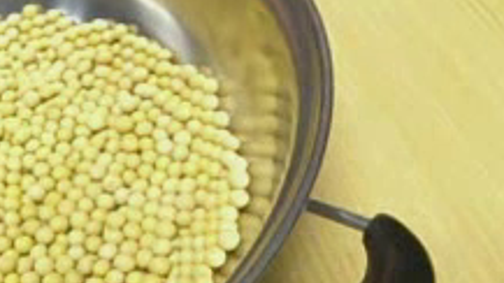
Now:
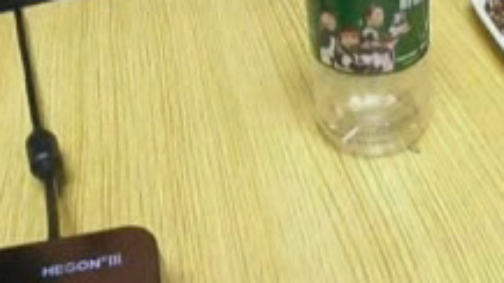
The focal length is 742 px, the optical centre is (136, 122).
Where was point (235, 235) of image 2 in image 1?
out of view
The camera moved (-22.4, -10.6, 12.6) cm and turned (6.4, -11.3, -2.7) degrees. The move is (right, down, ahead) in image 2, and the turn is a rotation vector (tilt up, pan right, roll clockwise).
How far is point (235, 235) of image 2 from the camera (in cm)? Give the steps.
In image 1: out of view, so can't triangulate
Estimated depth ≈ 33.6 cm
